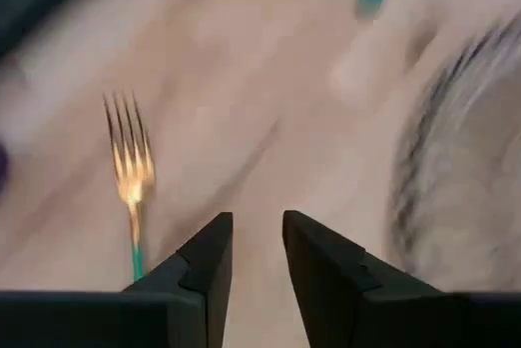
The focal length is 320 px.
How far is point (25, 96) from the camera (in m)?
0.23
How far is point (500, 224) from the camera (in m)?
0.21
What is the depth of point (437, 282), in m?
0.20
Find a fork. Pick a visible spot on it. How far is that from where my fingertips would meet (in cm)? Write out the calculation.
Where the fingertips would meet: pixel (262, 228), depth ≈ 11.0 cm
Fork: pixel (132, 178), depth ≈ 21.9 cm
Forward = object depth - fingertip depth = 21.9 - 11.0 = 10.9 cm
Right of the fingertips ≈ -7.8 cm
Down from the fingertips ≈ -1.4 cm
Total distance = √(forward² + right² + down²) = √(10.9² + (-7.8)² + (-1.4)²) = 13.5 cm
